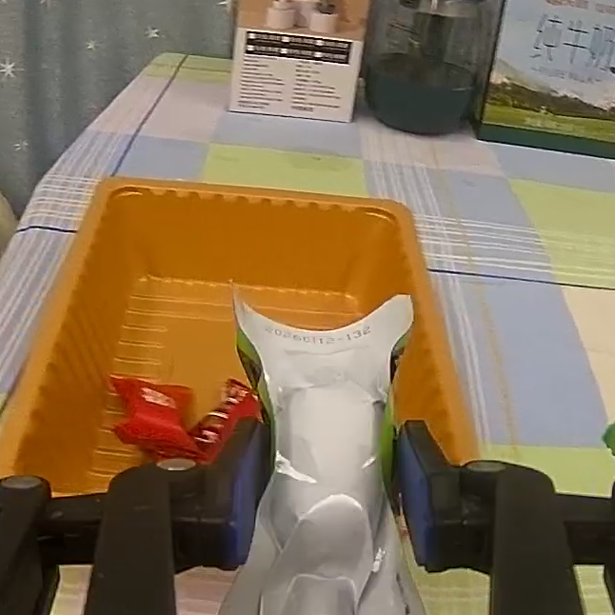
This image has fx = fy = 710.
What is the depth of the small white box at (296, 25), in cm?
73.8
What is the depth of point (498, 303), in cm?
53.0
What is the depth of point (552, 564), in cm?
7.3
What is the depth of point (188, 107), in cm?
74.9
